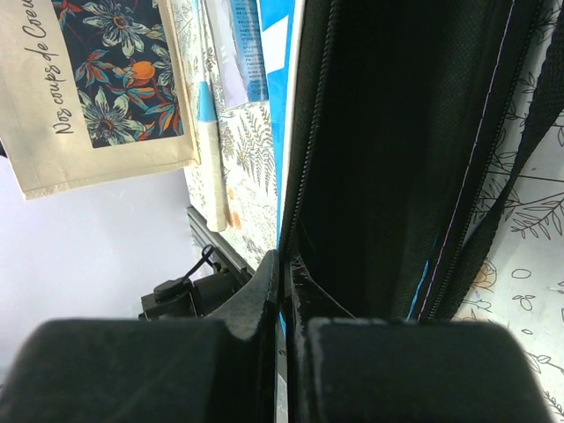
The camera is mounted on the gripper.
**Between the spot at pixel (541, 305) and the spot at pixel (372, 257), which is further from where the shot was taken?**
the spot at pixel (372, 257)

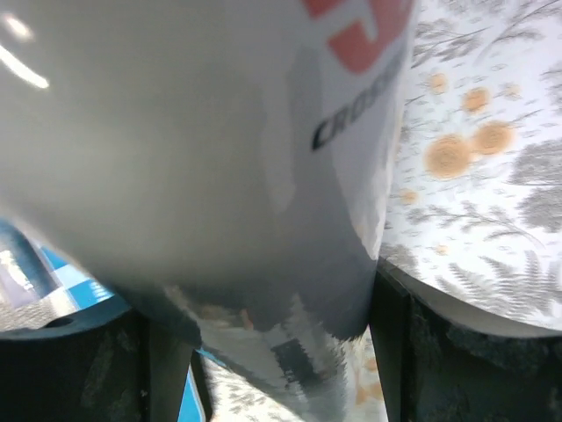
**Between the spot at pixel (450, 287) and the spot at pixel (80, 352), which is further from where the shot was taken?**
the spot at pixel (450, 287)

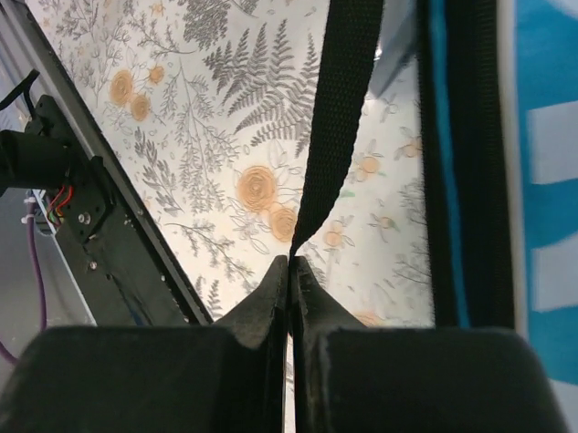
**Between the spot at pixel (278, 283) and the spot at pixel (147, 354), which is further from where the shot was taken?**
the spot at pixel (278, 283)

